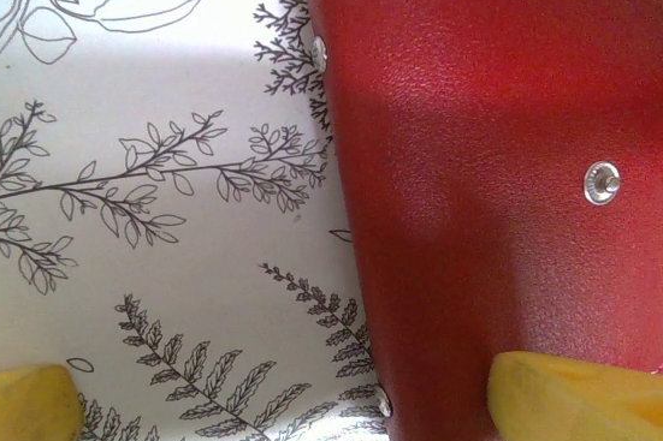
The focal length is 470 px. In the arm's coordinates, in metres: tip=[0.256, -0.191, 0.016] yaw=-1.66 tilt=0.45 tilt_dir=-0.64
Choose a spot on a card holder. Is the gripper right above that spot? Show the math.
Card holder: at (471, 152)
Going straight down, the gripper lands at: (282, 357)
Offset right in the picture ≈ 0.031 m
Offset up in the picture ≈ 0.043 m
Picture right, in the arm's axes = (cos(yaw), sin(yaw)) = (cos(-1.66), sin(-1.66)) = (-0.089, -0.996)
Picture up, in the arm's axes = (-sin(yaw), cos(yaw)) = (0.996, -0.089)
Move = offset right * picture right + offset up * picture up = 0.031 * (-0.089, -0.996) + 0.043 * (0.996, -0.089) = (0.040, -0.035) m
New position = tip + move = (0.256, -0.191) + (0.040, -0.035) = (0.296, -0.226) m
Length of the move = sqrt(0.040^2 + (-0.035)^2) = 0.053 m
Lined up (within 0.02 m)? 0.053 >= 0.02, so no
